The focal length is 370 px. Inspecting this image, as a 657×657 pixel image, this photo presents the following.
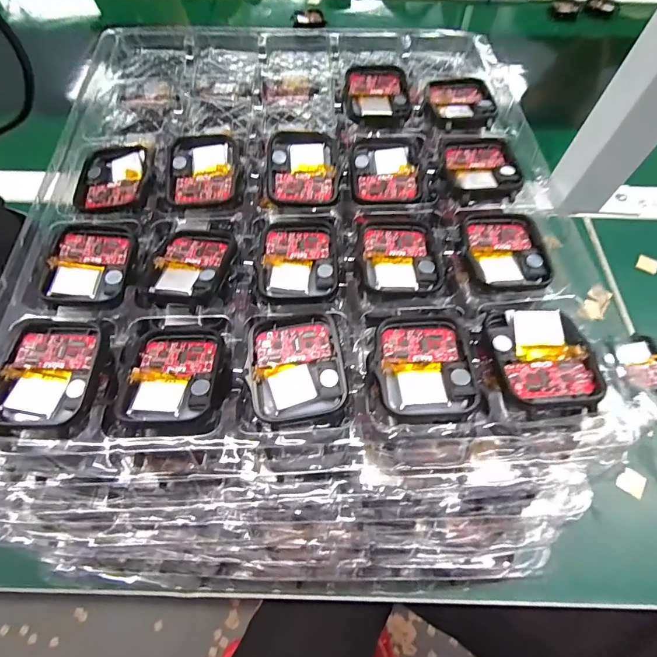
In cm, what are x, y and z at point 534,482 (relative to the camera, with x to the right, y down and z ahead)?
(8.8, 6.6, 15.9)

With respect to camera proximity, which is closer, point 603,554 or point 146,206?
point 146,206

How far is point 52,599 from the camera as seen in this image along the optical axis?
2.506ft

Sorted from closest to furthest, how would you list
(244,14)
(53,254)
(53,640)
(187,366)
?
1. (187,366)
2. (53,254)
3. (244,14)
4. (53,640)

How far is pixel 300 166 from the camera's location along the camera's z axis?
0.654ft

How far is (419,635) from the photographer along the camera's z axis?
77.0 centimetres

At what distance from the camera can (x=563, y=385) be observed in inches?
5.53

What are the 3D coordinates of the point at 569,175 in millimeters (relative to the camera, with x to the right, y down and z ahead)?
(212, -135, 328)

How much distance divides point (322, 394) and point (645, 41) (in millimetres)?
329

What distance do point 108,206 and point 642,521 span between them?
1.191 ft

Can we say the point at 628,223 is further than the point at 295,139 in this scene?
Yes

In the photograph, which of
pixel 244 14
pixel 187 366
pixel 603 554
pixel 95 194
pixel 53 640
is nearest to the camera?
pixel 187 366

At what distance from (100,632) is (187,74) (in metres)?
0.998

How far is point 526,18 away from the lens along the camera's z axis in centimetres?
55.6

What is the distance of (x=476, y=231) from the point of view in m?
0.182

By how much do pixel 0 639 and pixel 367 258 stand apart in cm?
109.4

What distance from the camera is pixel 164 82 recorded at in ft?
0.845

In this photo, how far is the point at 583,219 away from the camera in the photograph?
348 mm

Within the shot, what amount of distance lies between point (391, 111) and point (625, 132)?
19.9cm

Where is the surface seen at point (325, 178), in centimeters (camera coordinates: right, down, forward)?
(-0.2, -8.0, 19.9)

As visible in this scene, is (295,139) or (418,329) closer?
(418,329)

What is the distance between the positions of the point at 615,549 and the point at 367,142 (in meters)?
0.283

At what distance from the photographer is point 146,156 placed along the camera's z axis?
0.202 m
